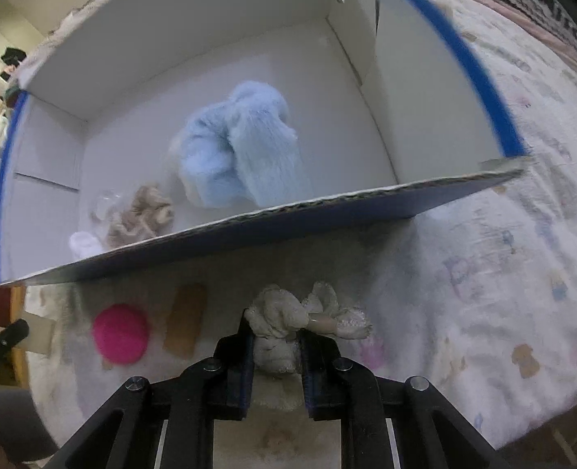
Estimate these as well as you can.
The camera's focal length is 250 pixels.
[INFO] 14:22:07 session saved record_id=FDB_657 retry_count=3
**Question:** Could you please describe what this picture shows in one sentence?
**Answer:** A dark gripper is holding a small pale plush toy above a patterned fabric surface, next to an open box with a few soft items inside.

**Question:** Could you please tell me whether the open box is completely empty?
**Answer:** No, it has items inside.

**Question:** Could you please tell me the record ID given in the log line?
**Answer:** The record ID is FDB_657.

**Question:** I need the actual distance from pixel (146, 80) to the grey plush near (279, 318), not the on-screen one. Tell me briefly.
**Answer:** They're about 30.8 cm apart.

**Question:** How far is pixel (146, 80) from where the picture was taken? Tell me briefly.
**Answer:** Depth: 22.7 cm.

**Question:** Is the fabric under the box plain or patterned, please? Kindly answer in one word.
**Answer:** Patterned

